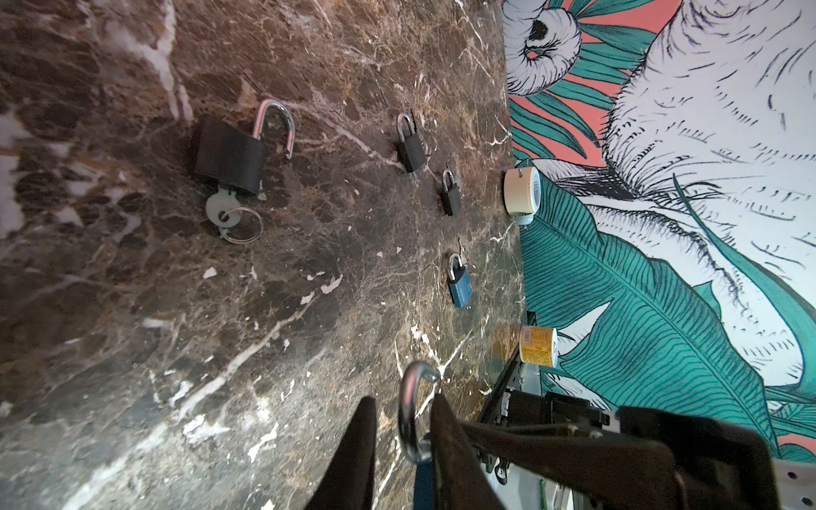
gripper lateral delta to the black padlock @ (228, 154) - left: 8.3 centimeters
